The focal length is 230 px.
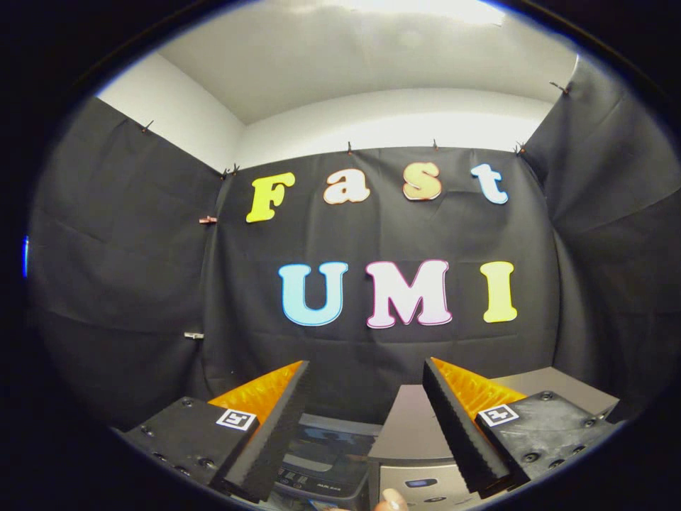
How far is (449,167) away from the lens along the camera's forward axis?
109.5 cm

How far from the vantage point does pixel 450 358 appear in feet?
2.535

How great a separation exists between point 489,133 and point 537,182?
0.623 metres

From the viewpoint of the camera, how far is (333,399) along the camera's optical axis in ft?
2.639

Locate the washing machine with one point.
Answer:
(323,454)

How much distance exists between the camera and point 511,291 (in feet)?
2.612

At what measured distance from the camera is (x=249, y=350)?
95.2 cm

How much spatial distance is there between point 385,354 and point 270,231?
34.00 inches

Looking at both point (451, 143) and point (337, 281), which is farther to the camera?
point (451, 143)

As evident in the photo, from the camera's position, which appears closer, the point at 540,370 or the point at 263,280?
the point at 540,370

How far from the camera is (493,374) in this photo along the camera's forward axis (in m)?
0.687

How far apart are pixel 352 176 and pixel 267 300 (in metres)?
0.839

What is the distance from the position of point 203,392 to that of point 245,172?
1538 millimetres

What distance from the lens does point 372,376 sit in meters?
0.814

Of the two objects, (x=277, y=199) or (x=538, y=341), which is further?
(x=277, y=199)

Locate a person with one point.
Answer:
[394, 501]

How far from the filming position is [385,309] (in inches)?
35.70

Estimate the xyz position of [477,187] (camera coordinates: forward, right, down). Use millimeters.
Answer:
(1018, 706, -427)

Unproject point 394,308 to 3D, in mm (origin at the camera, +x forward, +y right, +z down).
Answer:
(902, 215, 246)
